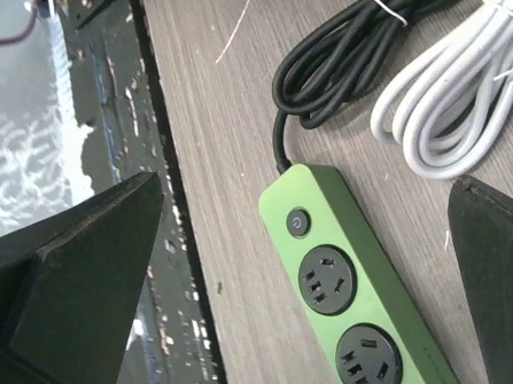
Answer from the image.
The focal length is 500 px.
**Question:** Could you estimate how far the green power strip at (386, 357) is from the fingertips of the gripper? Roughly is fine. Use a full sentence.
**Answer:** The straight-line distance between the gripper tips and the green power strip is 131 millimeters.

